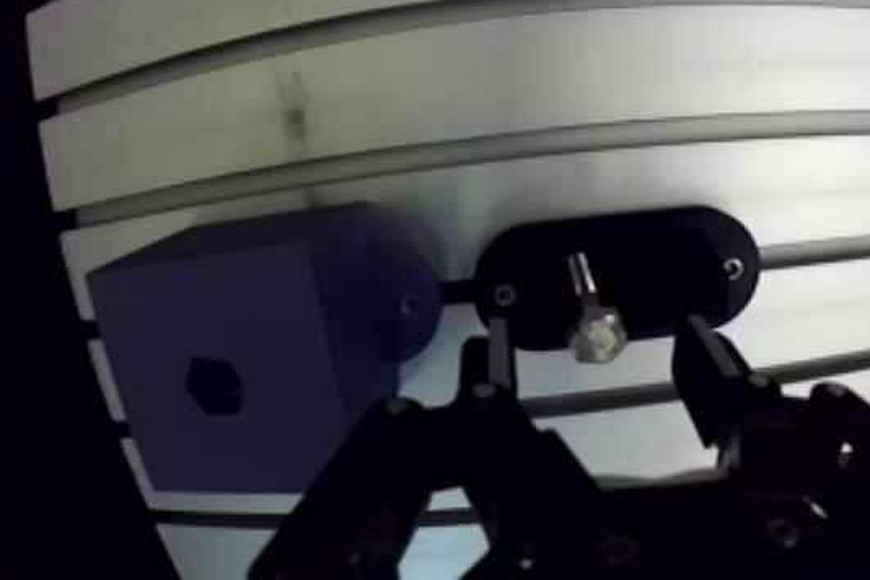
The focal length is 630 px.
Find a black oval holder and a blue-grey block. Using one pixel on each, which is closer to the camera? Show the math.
Black oval holder: at (675, 259), depth ≈ 20.7 cm
Blue-grey block: at (241, 320), depth ≈ 15.8 cm
Depths: 15.8 < 20.7
Closer to the camera: blue-grey block
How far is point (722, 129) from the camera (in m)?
0.21
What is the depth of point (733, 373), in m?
0.14
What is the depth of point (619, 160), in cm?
21.3
